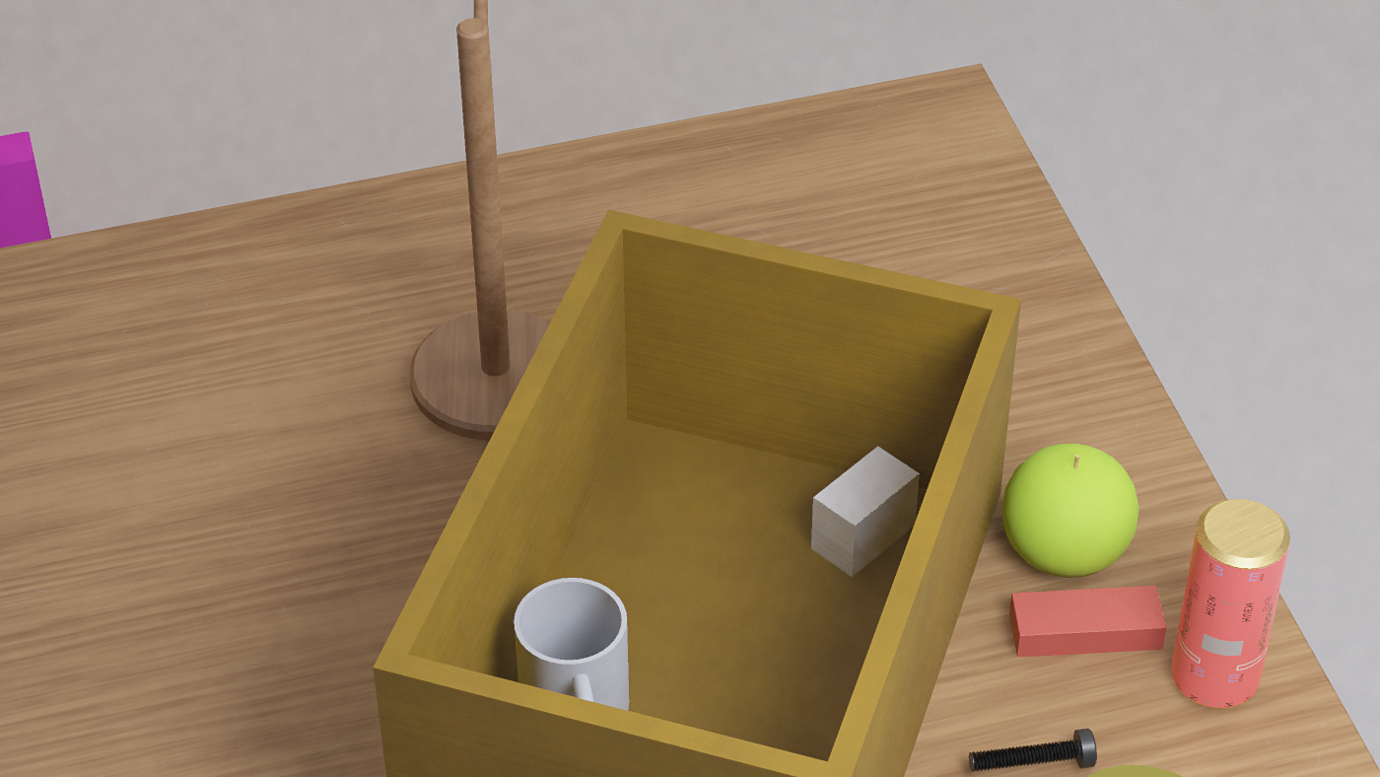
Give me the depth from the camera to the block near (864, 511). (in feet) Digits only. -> 5.9
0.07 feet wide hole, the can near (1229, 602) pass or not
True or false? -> False.
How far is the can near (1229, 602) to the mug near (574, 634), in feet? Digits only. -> 1.3
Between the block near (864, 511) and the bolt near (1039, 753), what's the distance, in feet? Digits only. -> 0.6
